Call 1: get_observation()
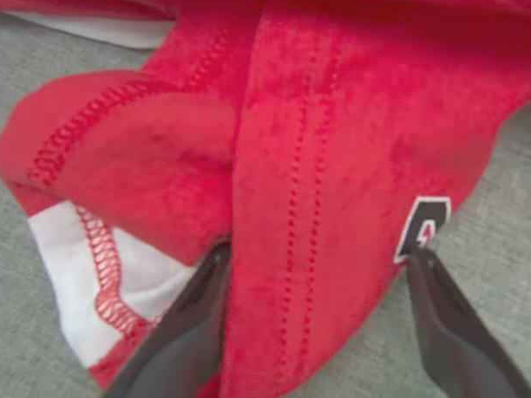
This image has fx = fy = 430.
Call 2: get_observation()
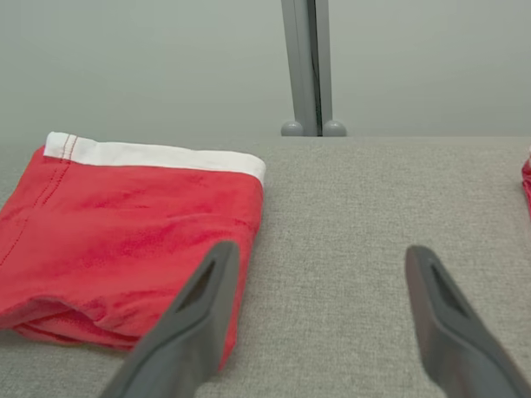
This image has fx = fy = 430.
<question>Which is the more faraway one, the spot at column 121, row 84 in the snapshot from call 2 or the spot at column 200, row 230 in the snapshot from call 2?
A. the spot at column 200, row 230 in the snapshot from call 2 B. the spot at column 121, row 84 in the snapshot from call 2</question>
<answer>B.</answer>
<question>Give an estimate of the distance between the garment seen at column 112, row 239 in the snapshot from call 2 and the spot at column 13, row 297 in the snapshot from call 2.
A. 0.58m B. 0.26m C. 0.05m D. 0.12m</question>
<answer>C.</answer>
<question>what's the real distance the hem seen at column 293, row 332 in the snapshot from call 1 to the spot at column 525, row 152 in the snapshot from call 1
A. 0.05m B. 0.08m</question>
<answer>B.</answer>
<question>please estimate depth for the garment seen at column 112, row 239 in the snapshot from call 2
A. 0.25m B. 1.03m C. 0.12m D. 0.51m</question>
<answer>A.</answer>
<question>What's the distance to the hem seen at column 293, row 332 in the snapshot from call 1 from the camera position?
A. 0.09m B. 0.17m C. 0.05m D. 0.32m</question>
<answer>A.</answer>
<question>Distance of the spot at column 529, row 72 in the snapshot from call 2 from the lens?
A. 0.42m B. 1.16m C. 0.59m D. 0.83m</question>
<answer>C.</answer>
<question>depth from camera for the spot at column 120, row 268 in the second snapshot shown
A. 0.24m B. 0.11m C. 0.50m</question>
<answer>A.</answer>
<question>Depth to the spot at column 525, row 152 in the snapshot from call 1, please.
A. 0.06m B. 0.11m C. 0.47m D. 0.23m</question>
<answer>B.</answer>
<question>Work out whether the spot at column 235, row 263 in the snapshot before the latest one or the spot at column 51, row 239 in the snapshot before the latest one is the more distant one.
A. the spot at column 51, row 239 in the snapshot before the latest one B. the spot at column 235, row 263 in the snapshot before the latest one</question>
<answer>A.</answer>
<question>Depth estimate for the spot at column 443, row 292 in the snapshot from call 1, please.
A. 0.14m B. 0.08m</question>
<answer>B.</answer>
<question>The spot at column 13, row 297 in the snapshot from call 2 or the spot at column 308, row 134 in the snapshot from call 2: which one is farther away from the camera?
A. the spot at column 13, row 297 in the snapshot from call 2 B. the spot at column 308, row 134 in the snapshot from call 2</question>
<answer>B.</answer>
